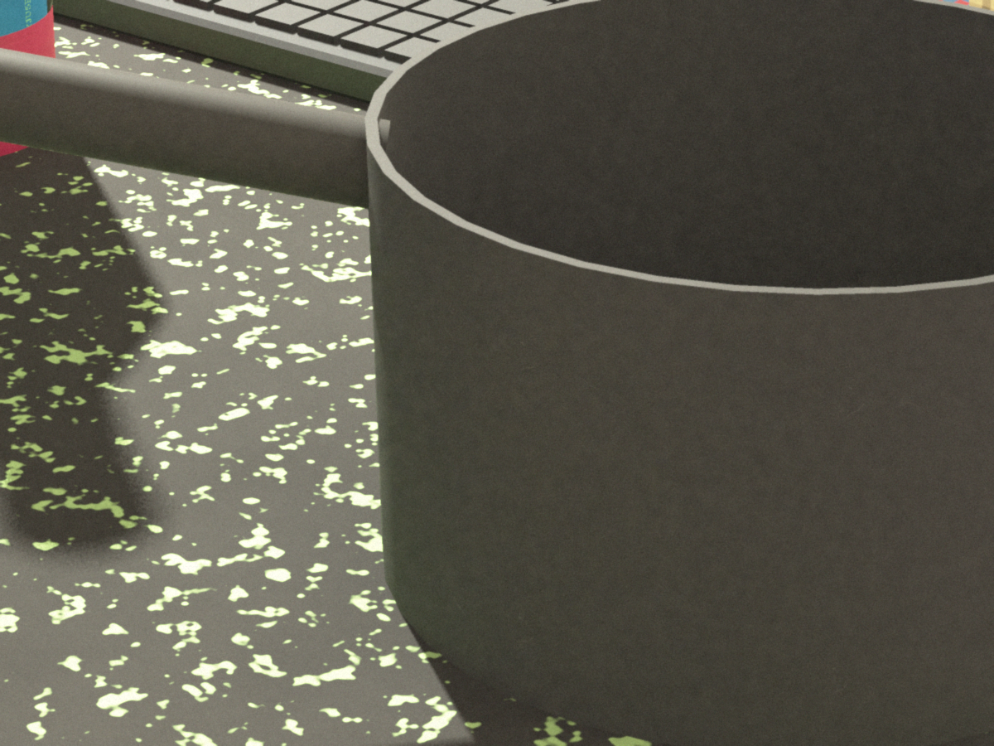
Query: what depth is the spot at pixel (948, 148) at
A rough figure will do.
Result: 89 cm
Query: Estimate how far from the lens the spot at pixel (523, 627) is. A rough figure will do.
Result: 78 cm
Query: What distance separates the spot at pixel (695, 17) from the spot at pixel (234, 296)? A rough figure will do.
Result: 18 cm
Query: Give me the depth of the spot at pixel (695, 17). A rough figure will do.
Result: 89 cm
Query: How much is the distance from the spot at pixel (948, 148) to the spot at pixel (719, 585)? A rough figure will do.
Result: 19 cm
